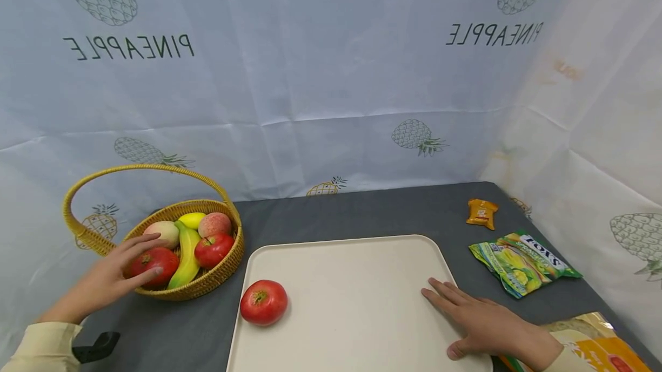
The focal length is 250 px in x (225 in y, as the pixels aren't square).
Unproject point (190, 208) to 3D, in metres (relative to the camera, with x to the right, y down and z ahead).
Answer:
(-0.357, 0.063, 0.628)

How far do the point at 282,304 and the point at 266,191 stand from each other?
14.00 inches

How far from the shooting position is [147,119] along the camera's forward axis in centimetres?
49.6

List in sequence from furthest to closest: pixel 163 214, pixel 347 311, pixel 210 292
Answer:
pixel 163 214 > pixel 210 292 > pixel 347 311

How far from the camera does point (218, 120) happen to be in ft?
1.67

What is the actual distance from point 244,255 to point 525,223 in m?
0.69

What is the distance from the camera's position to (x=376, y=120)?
0.57 metres

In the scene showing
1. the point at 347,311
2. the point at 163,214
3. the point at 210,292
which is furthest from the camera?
the point at 163,214

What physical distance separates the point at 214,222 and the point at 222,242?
0.07 m

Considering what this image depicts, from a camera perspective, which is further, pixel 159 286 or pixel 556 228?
pixel 556 228

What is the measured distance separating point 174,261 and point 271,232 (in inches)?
8.44

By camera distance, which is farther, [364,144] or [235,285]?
[364,144]

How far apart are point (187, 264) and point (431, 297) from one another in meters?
0.49

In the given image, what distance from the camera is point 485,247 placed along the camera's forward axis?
0.56 m

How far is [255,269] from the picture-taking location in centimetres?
53.7

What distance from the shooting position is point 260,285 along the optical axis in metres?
0.46

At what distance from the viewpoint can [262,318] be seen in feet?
1.40

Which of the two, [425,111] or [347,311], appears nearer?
[347,311]

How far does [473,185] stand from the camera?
30.06 inches

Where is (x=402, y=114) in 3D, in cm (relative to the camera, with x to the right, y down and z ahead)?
(16.0, -17.8, 56.1)

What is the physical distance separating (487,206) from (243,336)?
64.8 centimetres

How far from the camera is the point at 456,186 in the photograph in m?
0.77

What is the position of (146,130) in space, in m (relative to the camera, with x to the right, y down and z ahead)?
(-0.383, -0.127, 0.514)
